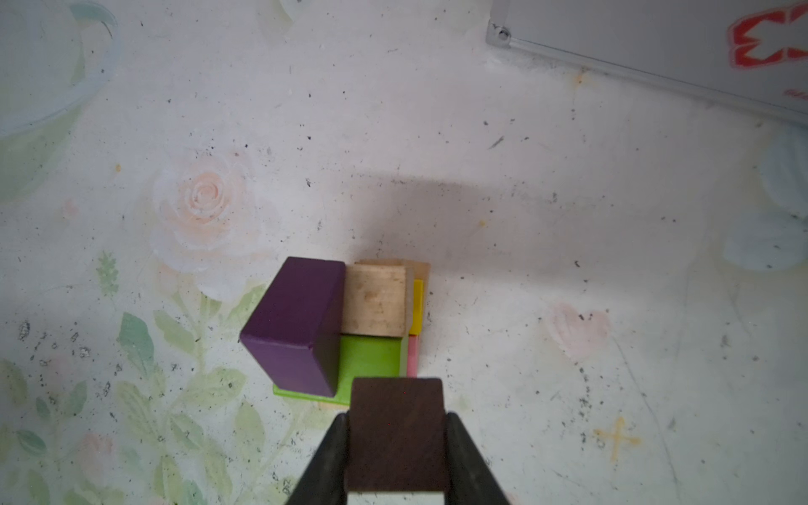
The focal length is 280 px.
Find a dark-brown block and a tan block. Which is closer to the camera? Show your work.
Dark-brown block: pixel (397, 414), depth ~ 8.6 cm
Tan block: pixel (377, 304), depth ~ 12.5 cm
Depths: 8.6 < 12.5
Answer: dark-brown block
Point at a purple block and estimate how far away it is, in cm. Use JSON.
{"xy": [290, 332], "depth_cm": 10.4}
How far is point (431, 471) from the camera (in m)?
0.078
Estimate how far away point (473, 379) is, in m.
0.189
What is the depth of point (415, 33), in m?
0.194
